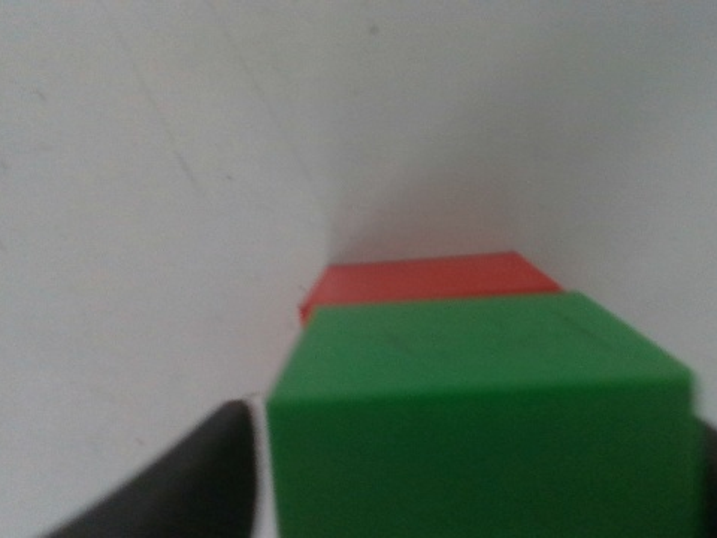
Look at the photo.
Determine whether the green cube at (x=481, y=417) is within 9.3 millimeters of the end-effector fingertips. No.
